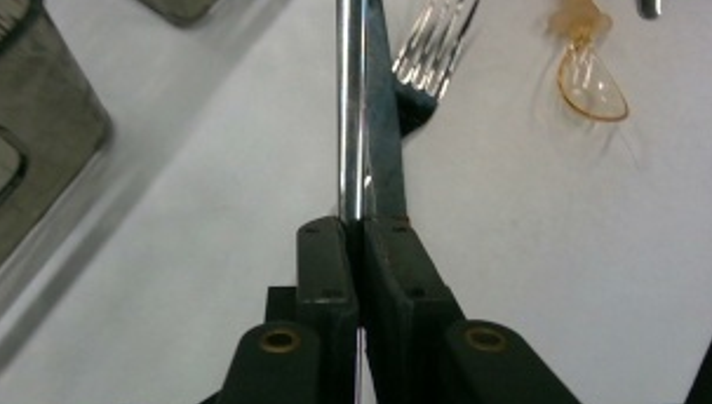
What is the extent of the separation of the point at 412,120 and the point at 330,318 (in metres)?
0.154

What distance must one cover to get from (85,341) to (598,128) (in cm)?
22.4

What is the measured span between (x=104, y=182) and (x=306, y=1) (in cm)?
11.6

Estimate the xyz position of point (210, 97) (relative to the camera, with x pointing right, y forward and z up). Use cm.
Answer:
(-6.0, 20.7, 4.3)

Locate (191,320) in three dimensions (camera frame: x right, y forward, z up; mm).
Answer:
(-60, 180, -43)

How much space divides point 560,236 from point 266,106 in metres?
0.130

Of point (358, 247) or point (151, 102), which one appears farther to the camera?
point (151, 102)

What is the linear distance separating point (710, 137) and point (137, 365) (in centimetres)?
25.7

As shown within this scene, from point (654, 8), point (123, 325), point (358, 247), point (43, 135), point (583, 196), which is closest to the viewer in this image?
point (358, 247)

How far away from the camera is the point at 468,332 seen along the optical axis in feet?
0.237

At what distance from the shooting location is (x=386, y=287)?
0.079 metres

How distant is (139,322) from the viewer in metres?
0.176

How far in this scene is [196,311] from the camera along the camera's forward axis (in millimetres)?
181

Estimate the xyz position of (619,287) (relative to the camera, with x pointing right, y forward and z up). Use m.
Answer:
(0.104, 0.211, -0.034)

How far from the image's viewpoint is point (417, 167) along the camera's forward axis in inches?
8.34

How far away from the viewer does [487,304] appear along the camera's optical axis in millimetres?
200

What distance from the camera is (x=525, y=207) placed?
0.215 metres

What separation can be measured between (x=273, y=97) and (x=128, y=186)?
0.069 meters

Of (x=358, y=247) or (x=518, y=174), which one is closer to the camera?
(x=358, y=247)

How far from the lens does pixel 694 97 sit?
0.243 meters

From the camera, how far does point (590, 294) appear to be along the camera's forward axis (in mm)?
208

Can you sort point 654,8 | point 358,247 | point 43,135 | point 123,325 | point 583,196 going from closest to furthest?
1. point 358,247
2. point 43,135
3. point 123,325
4. point 583,196
5. point 654,8

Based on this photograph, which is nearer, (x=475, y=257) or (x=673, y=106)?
(x=475, y=257)
